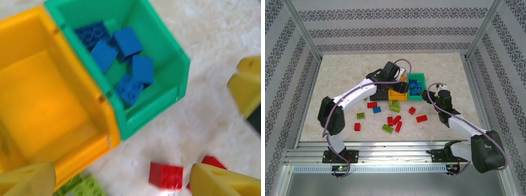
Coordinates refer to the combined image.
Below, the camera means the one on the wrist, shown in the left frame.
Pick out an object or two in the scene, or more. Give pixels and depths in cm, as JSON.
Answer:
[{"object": "orange bin", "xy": [30, 98], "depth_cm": 24.0}]

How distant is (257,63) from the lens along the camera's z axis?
0.210 metres

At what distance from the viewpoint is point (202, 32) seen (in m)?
0.364

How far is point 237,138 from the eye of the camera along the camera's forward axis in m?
0.331

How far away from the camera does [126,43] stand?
0.877 feet

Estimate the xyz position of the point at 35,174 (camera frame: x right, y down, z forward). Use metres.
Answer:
(-0.039, 0.031, 0.072)

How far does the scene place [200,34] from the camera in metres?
0.361

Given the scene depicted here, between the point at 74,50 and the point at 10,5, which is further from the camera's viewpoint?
the point at 10,5

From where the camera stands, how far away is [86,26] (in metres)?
0.265

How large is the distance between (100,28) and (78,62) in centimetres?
10.2

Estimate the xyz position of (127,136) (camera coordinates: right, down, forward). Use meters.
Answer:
(-0.004, 0.049, 0.234)

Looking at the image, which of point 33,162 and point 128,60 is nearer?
point 33,162

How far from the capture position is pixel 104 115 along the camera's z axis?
19.6 cm

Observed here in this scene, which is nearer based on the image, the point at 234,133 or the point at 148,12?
the point at 148,12

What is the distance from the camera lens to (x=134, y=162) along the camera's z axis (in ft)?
0.873

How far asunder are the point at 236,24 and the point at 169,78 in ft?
0.781

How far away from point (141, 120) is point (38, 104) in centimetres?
13.9

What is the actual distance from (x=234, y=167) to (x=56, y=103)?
30.7cm
